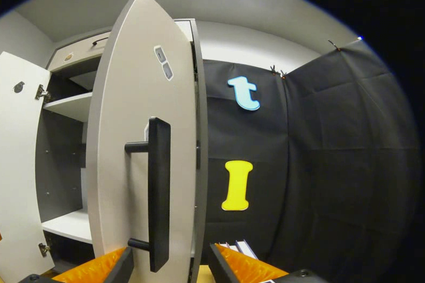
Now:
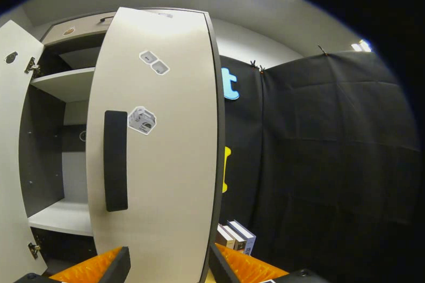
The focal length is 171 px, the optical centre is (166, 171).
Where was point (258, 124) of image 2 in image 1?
[283, 136]
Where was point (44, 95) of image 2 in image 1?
[59, 117]
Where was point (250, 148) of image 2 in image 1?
[274, 162]
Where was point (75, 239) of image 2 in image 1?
[87, 248]
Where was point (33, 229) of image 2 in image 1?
[45, 232]
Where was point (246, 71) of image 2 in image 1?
[267, 78]
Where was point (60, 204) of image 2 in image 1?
[77, 214]
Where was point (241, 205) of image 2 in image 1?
[263, 226]
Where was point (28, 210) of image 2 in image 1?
[43, 216]
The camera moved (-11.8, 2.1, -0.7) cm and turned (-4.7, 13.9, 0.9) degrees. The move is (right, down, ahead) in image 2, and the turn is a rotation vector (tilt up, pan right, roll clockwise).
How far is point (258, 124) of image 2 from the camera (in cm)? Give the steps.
Match in image 1: (283, 136)
Lens distortion: too large to triangulate
Depth ≈ 95.1 cm
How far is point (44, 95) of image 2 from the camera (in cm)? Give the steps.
Match in image 1: (59, 117)
Lens distortion: too large to triangulate
Depth ≈ 39.5 cm
